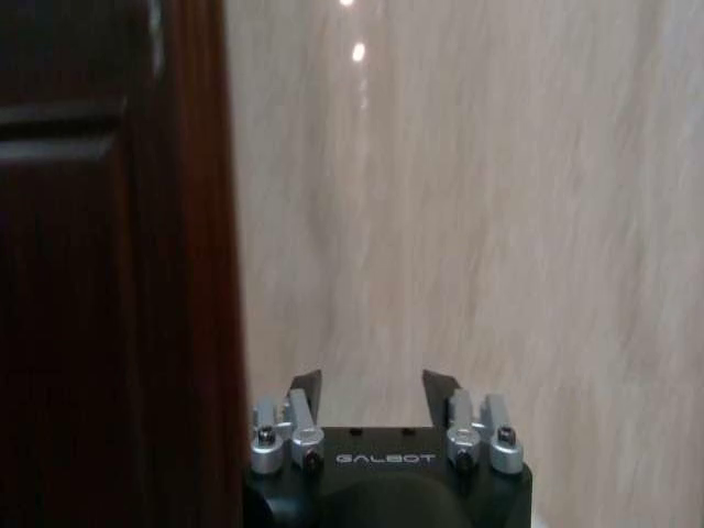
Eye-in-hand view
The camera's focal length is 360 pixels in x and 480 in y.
Could you estimate how far the point at <388, 318> is from the camera?
Answer:
14.7 inches
Camera distance of the point at <630, 232>?
Answer:
13.7 inches
At what distance from the camera does the point at <234, 402> appear?
Answer:
15.4 inches
In this photo, does the point at <559, 312> lie less than 20 inches from the point the shot was taken from?
Answer:
Yep
Tell me the distance from the viewpoint to the point at <587, 418>.
Answer:
14.5 inches
How far away does the point at <471, 319> sit from the point where this was shot?
Answer:
14.5 inches
Compute the depth of the point at <546, 121> in camera coordinates.
Answer:
13.6 inches
